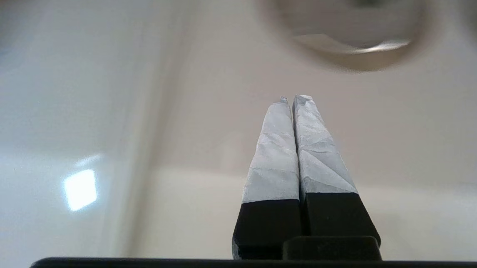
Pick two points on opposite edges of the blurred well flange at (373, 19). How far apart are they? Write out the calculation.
Physical span ≈ 25.3 cm
Edge pixels: (279, 19), (425, 19)
Span in the image = 425 − 279 = 146 px
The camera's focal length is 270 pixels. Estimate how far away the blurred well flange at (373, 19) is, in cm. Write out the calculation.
Depth = focal length × physical span ÷ span in the image = 270 × 25.3 ÷ 146 = 46.8 cm
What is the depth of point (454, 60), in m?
0.44
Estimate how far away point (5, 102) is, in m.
0.39
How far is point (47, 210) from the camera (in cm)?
34.7
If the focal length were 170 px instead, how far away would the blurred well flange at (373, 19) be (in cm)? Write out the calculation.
Depth = focal length × physical span ÷ span in the image = 170 × 25.3 ÷ 146 = 29.5 cm
